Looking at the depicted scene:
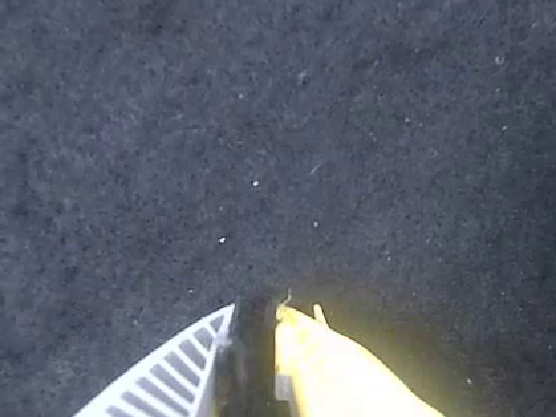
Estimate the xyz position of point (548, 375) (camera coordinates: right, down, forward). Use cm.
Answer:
(5.9, 3.6, 12.8)

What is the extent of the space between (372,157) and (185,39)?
1.73 inches

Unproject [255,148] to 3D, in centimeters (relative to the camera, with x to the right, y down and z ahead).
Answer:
(-0.5, -1.2, 12.4)

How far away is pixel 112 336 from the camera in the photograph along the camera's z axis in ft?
0.409

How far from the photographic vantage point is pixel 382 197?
12.5 cm

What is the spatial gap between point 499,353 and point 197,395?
68mm

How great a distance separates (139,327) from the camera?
0.125 m

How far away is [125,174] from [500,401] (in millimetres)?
93

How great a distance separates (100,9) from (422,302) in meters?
0.087

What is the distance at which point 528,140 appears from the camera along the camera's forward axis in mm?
126

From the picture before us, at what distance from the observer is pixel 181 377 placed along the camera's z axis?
0.099m

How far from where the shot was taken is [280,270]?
0.125 metres

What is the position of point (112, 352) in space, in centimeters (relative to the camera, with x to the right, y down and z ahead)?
(-3.4, 3.0, 12.5)

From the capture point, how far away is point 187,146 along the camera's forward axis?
124 millimetres

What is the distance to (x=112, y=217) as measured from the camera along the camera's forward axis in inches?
4.88

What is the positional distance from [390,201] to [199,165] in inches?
1.57

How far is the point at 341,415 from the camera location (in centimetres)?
9.0

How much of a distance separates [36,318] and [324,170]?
0.215 feet
